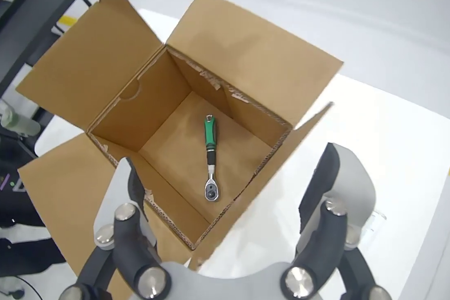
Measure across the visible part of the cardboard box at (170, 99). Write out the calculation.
Physical size: about 46.8 cm
Edge pixels: (56, 242), (243, 10)
Size in the image = sqrt((243 - 56)^2 + (242 - 10)^2) = 298 px
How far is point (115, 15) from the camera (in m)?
0.336
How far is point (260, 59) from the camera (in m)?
0.333
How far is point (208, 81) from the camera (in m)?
0.396
